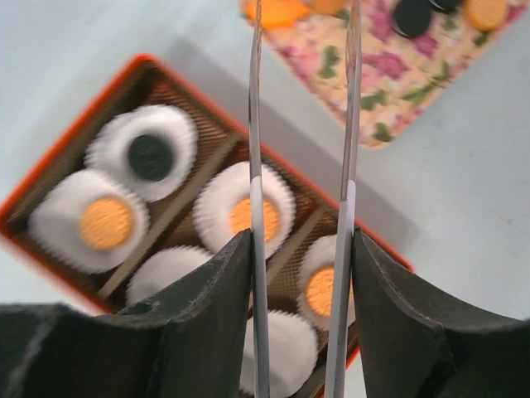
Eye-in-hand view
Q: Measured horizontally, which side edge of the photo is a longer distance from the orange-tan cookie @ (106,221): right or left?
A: right
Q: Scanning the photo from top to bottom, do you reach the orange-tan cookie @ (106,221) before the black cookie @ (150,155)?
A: no
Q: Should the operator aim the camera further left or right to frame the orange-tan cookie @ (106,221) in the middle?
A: left
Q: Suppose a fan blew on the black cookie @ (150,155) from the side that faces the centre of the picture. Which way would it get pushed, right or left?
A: left
